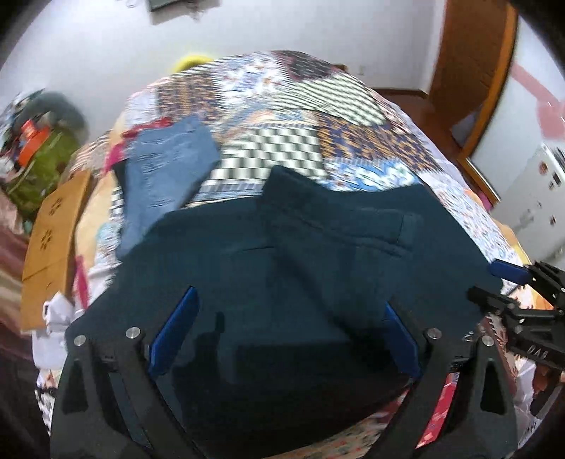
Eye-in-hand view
### How far away does the patchwork bedspread near 353,117 sit from the point where this was shot? Use inches. A rough figure will do.
around 16 inches

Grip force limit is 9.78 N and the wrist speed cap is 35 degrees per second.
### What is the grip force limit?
The grip force limit is 9.78 N.

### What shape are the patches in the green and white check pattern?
The patches in the check pattern are square.

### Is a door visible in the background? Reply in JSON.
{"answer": "yes"}

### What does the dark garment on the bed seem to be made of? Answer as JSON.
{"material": "fabric"}

